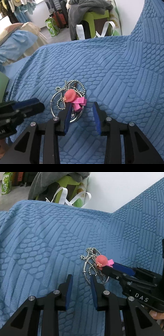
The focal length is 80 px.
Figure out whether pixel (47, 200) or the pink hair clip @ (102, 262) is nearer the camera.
pink hair clip @ (102, 262)

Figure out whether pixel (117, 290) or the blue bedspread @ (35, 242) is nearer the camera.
blue bedspread @ (35, 242)

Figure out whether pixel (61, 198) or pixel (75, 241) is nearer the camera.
pixel (75, 241)

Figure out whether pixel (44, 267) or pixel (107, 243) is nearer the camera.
pixel (44, 267)

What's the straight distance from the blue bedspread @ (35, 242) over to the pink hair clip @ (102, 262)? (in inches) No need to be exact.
5

